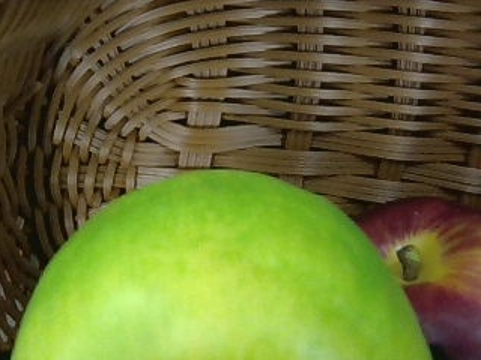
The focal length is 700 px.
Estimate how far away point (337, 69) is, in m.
0.229
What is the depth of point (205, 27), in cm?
22.1
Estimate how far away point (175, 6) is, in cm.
21.7
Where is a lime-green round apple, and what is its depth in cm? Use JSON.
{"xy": [217, 330], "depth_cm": 11.0}
